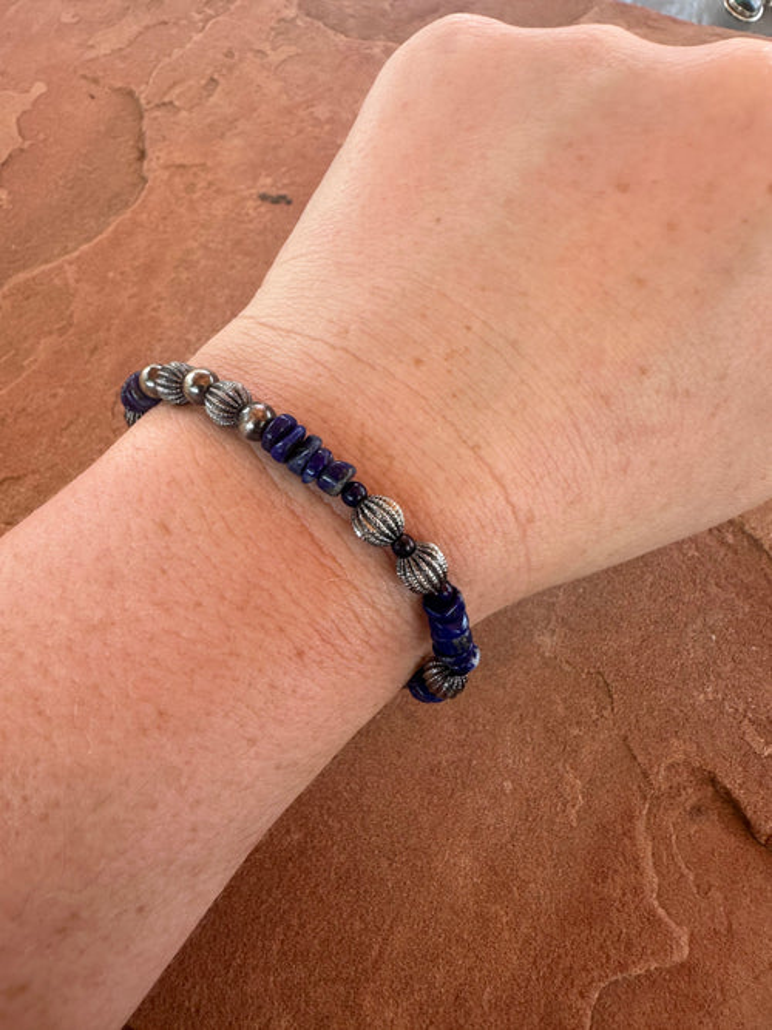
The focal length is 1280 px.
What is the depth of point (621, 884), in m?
0.217
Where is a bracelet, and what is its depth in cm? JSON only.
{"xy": [334, 482], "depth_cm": 18.3}
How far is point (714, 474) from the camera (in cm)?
20.9
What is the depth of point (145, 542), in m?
0.178
